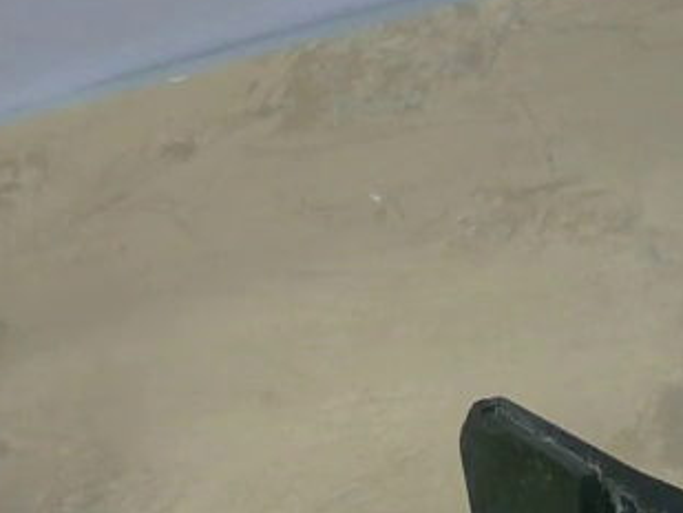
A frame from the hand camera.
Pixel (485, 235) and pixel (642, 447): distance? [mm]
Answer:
My estimate is 131 millimeters.
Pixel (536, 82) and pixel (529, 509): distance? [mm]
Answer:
My estimate is 438 millimeters.
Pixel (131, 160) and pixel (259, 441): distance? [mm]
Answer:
My estimate is 227 millimeters.
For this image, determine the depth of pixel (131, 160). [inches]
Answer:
Approximately 23.1 inches.
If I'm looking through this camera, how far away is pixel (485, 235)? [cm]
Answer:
Around 48.4 centimeters.
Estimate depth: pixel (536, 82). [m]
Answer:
I'd estimate 0.540 meters.
